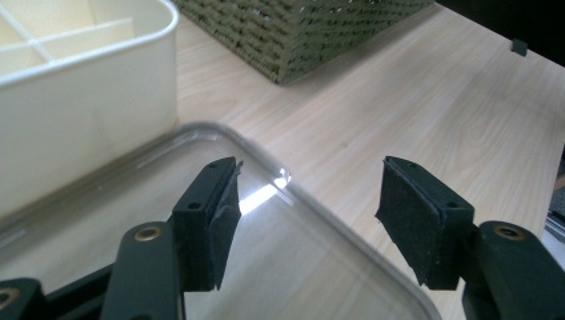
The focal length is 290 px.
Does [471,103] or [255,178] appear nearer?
[255,178]

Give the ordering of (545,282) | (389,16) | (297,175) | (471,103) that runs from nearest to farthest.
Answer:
1. (545,282)
2. (297,175)
3. (471,103)
4. (389,16)

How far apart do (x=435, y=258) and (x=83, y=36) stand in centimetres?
21.6

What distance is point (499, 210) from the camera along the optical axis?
0.22 m

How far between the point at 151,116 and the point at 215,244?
12.8cm

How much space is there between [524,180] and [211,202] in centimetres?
28.5

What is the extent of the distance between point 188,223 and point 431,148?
0.23 metres

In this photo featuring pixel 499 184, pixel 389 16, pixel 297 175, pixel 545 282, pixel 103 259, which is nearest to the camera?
pixel 545 282

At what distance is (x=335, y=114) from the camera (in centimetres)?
24.9

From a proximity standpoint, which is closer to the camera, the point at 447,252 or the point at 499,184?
the point at 447,252

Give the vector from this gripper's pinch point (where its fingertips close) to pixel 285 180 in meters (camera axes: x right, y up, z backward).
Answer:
(-0.008, -0.006, -0.083)

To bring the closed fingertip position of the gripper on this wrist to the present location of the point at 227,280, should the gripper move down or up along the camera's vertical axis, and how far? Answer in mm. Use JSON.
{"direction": "down", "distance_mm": 56}

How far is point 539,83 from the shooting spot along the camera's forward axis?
14.38 inches

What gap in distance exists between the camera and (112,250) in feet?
0.49

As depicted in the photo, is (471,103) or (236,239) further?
(471,103)

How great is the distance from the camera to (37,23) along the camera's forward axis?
0.676ft

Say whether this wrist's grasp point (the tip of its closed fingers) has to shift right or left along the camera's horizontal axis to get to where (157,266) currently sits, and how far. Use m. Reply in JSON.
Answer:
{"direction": "left", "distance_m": 0.035}

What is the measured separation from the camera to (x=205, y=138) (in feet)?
0.67

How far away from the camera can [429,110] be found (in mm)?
281

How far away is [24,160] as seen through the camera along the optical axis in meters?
0.13

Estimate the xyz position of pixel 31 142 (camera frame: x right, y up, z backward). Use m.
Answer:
(-0.112, 0.008, -0.128)

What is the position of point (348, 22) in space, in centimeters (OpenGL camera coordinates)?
(6.2, 13.2, -27.5)

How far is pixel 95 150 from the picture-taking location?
159mm

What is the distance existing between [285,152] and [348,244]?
0.253ft

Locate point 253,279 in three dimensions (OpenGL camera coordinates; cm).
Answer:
(-1.6, -6.4, -15.5)

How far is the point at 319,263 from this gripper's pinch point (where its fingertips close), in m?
0.08

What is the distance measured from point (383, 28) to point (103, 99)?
333 millimetres
